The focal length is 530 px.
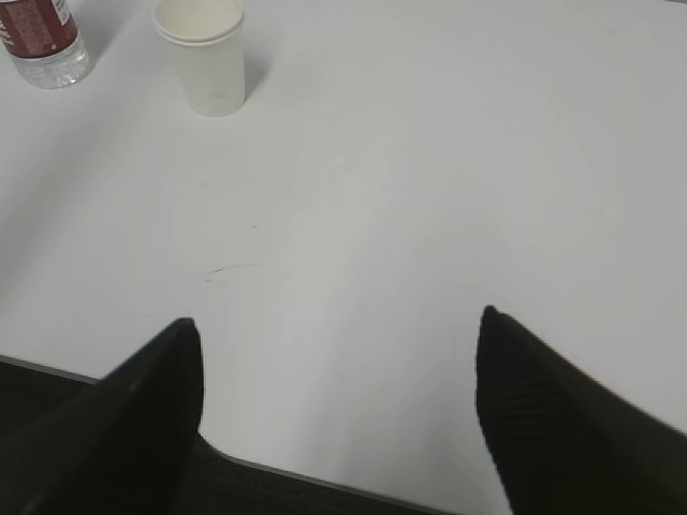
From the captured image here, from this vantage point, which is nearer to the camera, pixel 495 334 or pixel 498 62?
pixel 495 334

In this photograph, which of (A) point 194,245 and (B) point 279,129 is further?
(B) point 279,129

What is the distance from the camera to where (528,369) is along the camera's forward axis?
9.5 centimetres

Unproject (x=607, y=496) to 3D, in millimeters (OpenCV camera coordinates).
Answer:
(34, 34, 70)

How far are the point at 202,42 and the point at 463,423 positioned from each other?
334 mm

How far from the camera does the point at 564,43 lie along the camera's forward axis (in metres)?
0.568

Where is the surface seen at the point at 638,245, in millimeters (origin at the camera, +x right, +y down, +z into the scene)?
(229, 6, 416)

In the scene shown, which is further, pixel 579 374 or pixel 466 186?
pixel 466 186

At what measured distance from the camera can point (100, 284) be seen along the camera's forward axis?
1.241ft

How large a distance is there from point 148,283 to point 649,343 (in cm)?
35.5

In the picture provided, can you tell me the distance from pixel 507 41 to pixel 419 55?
0.101 metres

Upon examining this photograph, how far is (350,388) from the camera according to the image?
13.43 inches

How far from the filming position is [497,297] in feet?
1.261

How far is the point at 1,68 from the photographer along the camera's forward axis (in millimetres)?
511

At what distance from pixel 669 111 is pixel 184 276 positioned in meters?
0.470

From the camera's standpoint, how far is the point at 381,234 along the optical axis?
413 mm

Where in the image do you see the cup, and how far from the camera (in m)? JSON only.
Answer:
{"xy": [205, 55], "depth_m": 0.420}

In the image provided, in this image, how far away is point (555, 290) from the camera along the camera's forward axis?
1.279ft
